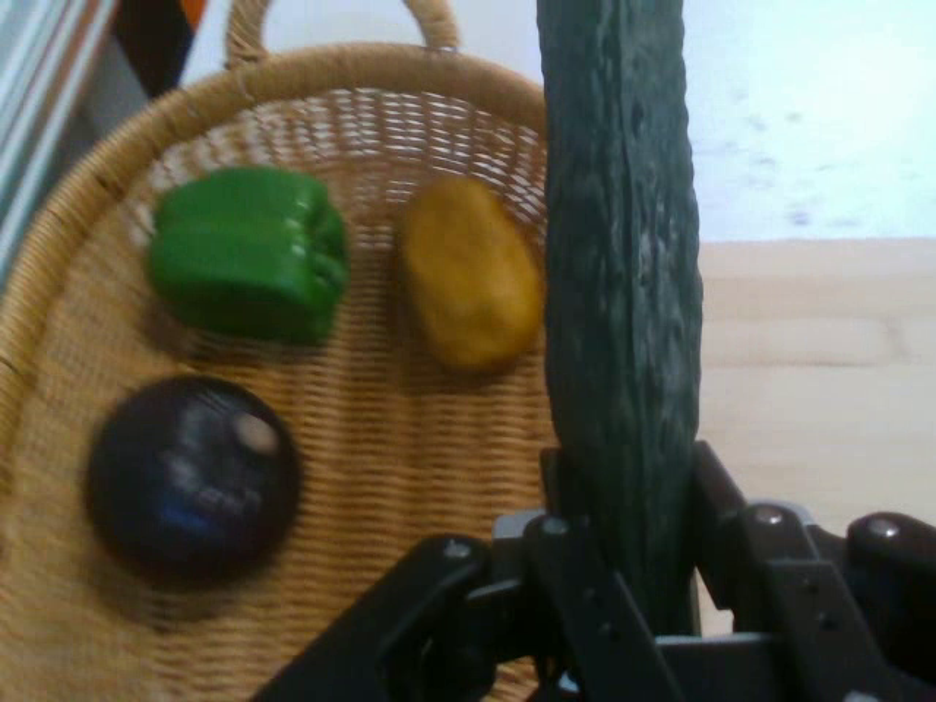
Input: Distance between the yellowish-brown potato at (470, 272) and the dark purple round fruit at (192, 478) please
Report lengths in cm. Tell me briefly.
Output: Roughly 13.7 cm in a straight line.
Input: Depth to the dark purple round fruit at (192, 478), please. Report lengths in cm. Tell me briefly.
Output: 31.3 cm.
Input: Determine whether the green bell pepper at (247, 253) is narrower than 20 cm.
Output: Yes
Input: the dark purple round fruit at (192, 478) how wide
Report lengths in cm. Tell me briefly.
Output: Roughly 7.7 cm.
